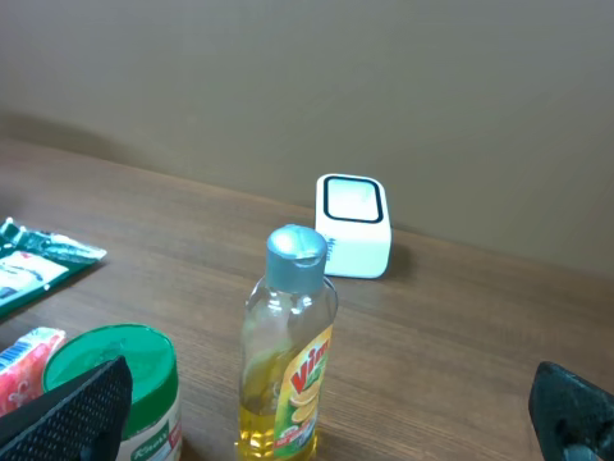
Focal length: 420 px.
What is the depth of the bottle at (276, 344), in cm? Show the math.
True size: about 4.7 cm
Edge pixels: (242, 339), (328, 352)
Apparent size = sqrt((328 - 242)^2 + (352 - 339)^2) = 87 px
Distance = focal length * true size / apparent size = 420 * 4.7 / 87 = 22.7 cm
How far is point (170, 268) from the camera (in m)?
0.463
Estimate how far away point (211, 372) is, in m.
0.335
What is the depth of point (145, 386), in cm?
21.2
